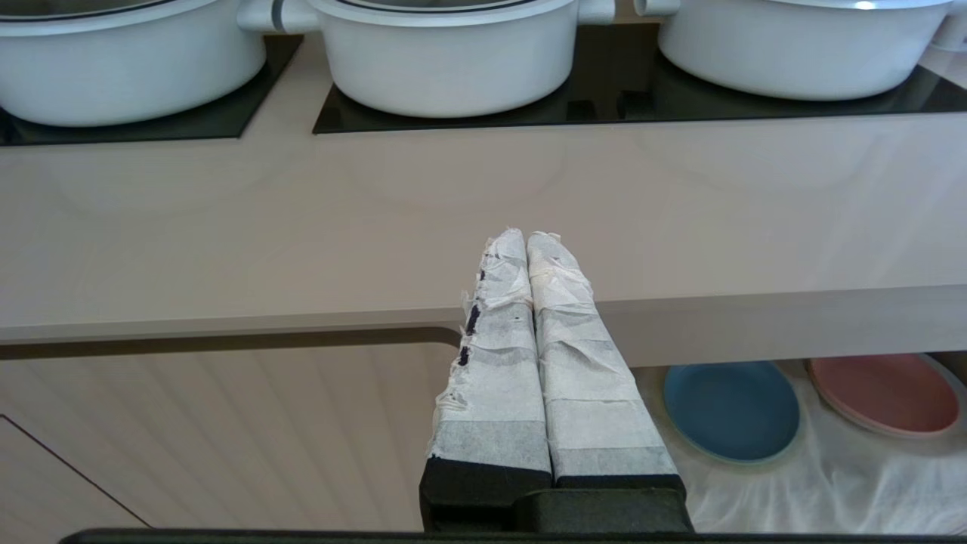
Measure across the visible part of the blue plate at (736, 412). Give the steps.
True size ≈ 18.6 cm
Edges: (670, 416), (798, 410)
Size in the image = √((798 − 670)² + (416 − 410)²) = 128 px
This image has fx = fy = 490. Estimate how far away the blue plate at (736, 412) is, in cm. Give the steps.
Depth = focal length × true size ÷ size in the image = 490 × 18.6 ÷ 128 = 71.2 cm
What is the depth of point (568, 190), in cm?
46.5
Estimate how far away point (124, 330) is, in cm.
36.0
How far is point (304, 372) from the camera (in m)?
0.398
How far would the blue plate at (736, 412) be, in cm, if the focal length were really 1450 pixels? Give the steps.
Depth = focal length × true size ÷ size in the image = 1450 × 18.6 ÷ 128 = 210.7 cm
